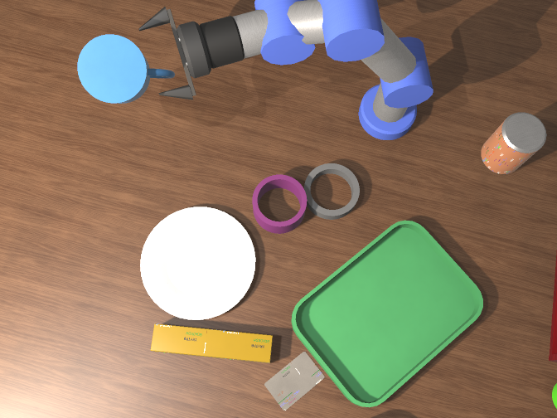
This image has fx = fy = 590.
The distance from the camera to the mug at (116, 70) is 30.6 inches.
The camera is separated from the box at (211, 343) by 37.4 inches.
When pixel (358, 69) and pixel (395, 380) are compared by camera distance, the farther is pixel (358, 69).
